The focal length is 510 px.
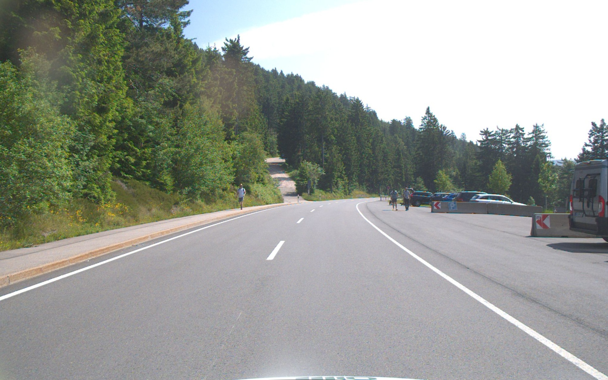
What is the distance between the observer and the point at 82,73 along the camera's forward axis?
19.4 m

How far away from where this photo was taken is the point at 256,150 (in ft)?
175

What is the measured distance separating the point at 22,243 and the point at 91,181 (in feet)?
31.0

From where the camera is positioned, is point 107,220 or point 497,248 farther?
point 107,220

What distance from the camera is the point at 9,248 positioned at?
1255 centimetres

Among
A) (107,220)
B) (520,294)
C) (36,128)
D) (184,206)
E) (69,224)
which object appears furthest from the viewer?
(184,206)

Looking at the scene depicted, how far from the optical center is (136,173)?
2928 cm

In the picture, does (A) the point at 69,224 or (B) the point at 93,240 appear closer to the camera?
(B) the point at 93,240

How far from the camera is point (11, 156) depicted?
12.8 m

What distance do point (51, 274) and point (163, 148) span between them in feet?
75.1

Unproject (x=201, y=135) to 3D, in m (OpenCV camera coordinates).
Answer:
(-7.29, -3.32, 34.56)

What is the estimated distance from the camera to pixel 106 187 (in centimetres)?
2267

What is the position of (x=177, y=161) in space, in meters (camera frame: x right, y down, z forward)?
(-8.59, -1.62, 33.43)

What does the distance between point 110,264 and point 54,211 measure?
8872mm

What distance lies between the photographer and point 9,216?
14.2 m

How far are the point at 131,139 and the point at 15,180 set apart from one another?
17703 mm

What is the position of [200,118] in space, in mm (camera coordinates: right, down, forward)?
(-8378, -5067, 39661)

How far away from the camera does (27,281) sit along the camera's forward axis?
8415 millimetres

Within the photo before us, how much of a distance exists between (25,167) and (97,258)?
13.3ft

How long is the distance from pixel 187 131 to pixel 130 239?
66.8ft

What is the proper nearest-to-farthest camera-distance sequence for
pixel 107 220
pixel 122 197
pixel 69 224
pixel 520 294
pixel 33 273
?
1. pixel 520 294
2. pixel 33 273
3. pixel 69 224
4. pixel 107 220
5. pixel 122 197

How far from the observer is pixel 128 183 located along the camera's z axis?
28476 mm
